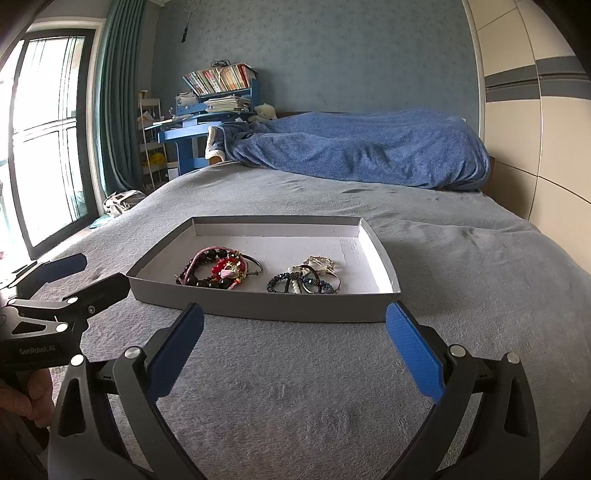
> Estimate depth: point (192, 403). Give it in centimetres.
12
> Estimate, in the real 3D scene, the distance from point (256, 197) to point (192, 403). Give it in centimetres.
53
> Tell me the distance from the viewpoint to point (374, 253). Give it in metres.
0.28
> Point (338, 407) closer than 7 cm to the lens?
No.
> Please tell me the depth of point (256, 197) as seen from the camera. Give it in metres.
0.60
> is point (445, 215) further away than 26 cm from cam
Yes.
